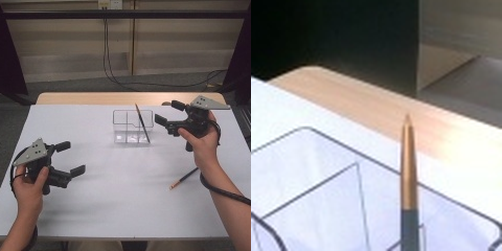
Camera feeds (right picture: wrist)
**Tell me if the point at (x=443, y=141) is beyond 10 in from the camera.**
yes

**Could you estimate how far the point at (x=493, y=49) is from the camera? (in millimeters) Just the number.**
1633

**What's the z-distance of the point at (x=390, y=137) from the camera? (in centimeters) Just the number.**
47.9

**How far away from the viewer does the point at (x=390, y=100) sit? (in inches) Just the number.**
21.6

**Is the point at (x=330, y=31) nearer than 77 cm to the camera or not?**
no

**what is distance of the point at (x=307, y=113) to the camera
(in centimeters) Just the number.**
50.2

